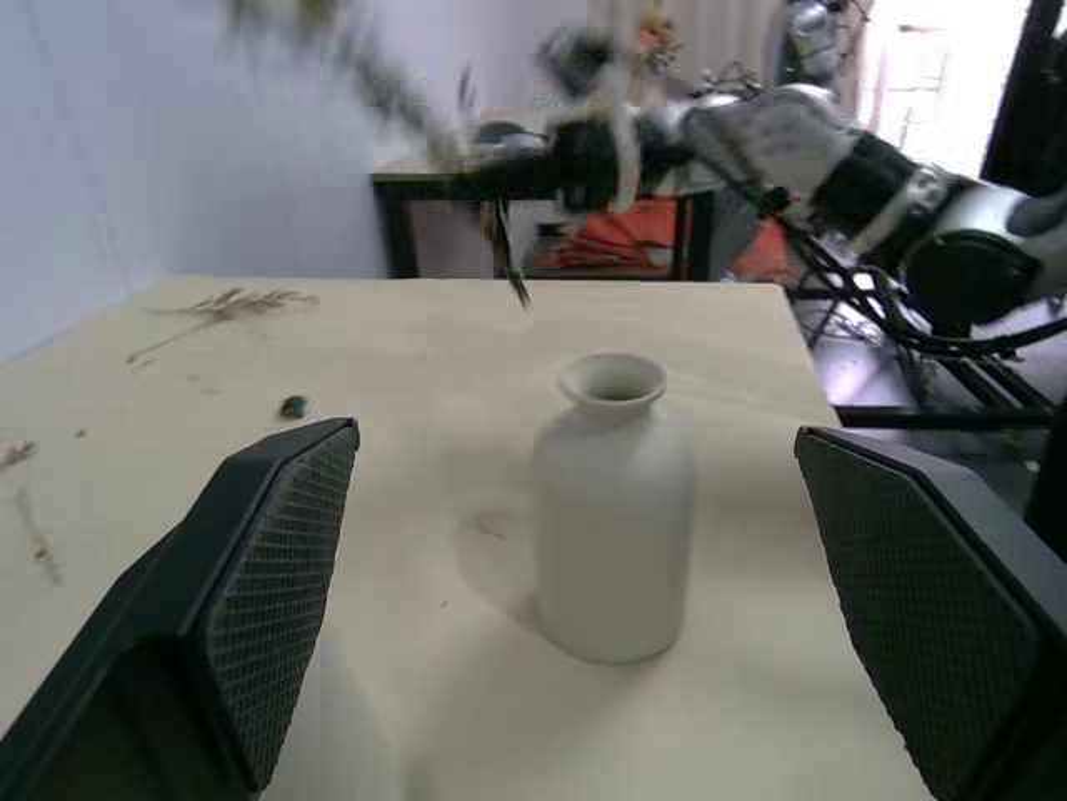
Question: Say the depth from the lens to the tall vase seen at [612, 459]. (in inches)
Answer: around 10.2 inches

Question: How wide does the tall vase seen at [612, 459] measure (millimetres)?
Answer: around 65 millimetres

